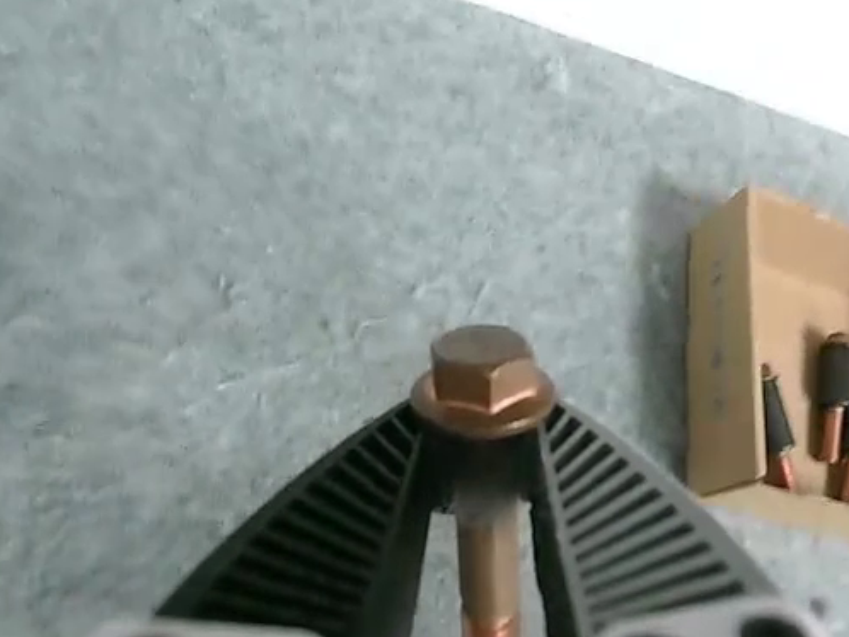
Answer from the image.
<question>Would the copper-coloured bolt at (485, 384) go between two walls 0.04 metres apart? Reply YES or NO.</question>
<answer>YES</answer>
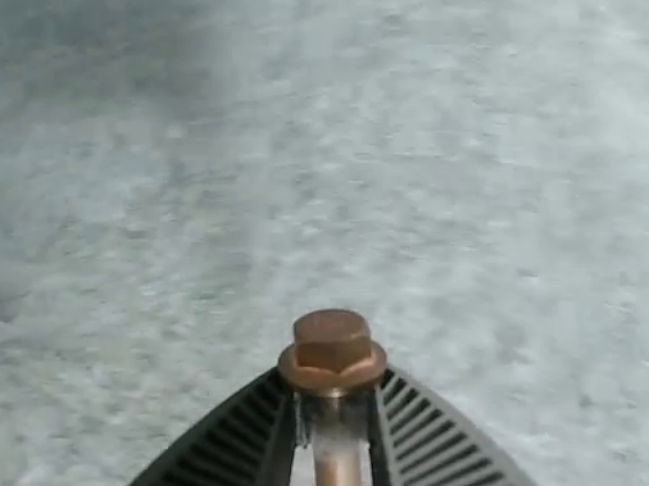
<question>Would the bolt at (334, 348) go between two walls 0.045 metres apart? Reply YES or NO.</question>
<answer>YES</answer>
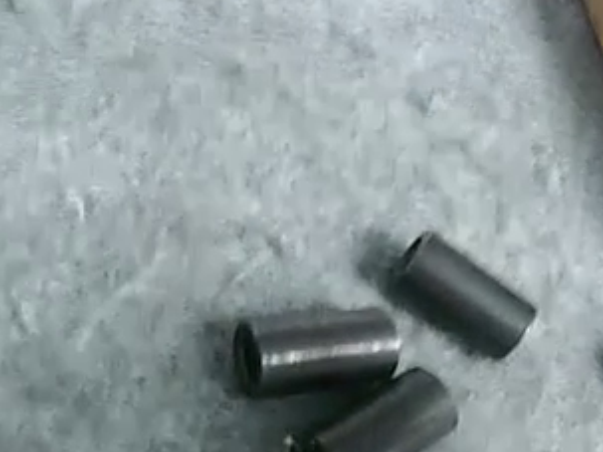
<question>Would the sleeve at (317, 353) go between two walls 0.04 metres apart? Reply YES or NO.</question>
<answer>YES</answer>
